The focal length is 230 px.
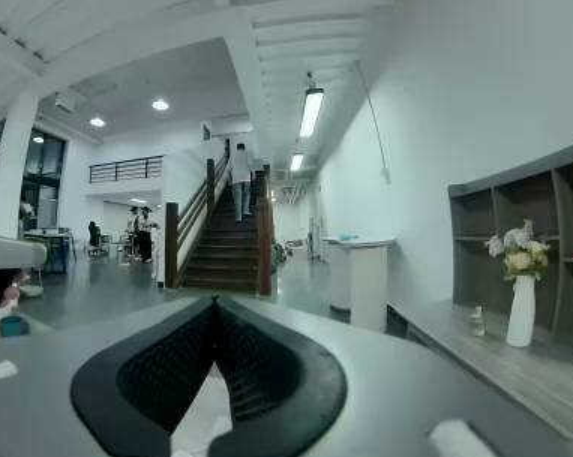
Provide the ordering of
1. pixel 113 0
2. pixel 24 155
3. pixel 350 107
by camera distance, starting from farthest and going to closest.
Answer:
pixel 350 107 → pixel 24 155 → pixel 113 0

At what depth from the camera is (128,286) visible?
2.743m

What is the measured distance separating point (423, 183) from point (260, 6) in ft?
5.470

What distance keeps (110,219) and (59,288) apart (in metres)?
3.209

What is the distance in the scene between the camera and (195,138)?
15.364 feet

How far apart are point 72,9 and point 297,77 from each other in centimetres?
237.4

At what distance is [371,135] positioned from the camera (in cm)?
231.7

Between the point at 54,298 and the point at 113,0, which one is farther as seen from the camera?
the point at 54,298

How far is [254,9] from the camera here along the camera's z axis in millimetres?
1133

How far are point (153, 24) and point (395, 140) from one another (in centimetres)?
216.1

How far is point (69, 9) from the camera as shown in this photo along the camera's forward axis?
0.665 metres

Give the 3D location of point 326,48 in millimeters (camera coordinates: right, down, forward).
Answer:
(514, -1748, 1909)

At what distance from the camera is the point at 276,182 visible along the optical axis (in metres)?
5.458

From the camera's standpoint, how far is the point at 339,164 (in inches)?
144.85

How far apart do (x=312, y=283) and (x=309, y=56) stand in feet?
9.966

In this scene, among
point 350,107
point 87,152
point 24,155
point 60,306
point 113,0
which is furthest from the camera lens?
point 87,152

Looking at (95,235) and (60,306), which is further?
(95,235)

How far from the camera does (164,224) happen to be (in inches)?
117.12

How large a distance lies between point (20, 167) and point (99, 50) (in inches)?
55.64

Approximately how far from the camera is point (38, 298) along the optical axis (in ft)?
5.511

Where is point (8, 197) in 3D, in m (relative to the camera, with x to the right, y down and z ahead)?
(-2.438, -0.161, 1.033)

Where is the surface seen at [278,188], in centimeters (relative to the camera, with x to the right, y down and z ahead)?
(-18.3, -99.9, 565.5)

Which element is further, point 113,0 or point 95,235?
point 95,235
